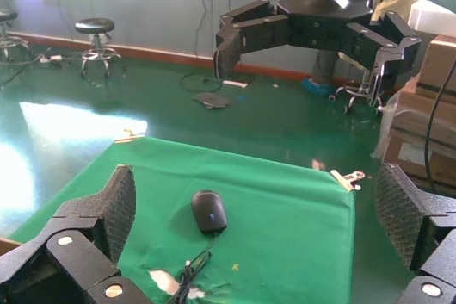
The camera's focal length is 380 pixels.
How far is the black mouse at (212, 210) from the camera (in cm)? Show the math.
Actual size ≈ 6.0 cm
Opposite edges: (194, 216), (223, 208)
Apparent size = √((223 − 194)² + (216 − 208)²) = 30 px
Depth = focal length × actual size / apparent size = 380 × 6.0 / 30 = 76.0 cm
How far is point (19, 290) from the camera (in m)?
0.093
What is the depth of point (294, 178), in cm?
86.9
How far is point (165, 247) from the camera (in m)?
0.680
